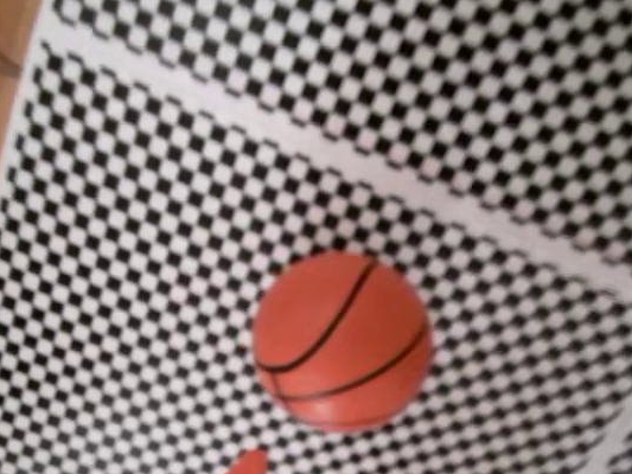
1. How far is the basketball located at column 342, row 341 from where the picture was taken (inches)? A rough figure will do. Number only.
4
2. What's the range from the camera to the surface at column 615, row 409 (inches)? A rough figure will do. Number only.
7
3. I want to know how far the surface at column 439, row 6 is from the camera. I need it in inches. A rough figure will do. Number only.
6
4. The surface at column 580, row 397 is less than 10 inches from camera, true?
yes
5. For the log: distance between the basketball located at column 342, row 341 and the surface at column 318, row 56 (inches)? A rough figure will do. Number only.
4
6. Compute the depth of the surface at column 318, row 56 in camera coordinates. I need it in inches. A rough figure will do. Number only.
6
